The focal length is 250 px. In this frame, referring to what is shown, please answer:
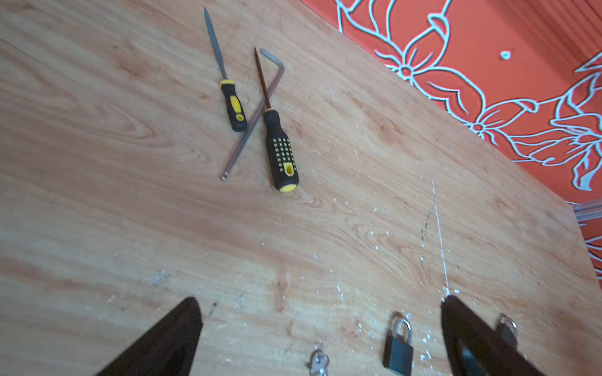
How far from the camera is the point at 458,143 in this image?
1.613ft

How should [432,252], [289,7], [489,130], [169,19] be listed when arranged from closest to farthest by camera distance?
[169,19] → [432,252] → [289,7] → [489,130]

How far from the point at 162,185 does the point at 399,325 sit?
0.956 ft

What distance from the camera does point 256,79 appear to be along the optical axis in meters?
0.320

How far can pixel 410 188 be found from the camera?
0.380 m

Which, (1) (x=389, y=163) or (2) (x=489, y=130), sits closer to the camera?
(1) (x=389, y=163)

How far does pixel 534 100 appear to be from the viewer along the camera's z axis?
0.470 meters

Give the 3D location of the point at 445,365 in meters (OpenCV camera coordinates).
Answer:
(0.176, 0.200, 0.304)

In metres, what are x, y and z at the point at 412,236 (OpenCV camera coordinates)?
(0.161, 0.063, 0.349)

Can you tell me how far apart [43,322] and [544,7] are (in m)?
0.682

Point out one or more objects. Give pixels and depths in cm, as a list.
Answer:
- hex key (254, 119): 29.5 cm
- large screwdriver (280, 150): 27.1 cm
- small screwdriver (231, 105): 27.5 cm

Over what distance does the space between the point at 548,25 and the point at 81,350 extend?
0.689m

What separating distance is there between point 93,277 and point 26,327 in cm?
3.7

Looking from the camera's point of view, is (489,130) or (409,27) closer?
(409,27)

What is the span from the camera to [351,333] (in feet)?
0.876

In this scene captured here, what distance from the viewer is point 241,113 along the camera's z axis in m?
0.276

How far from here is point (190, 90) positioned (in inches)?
10.87

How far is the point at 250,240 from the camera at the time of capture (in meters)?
0.254
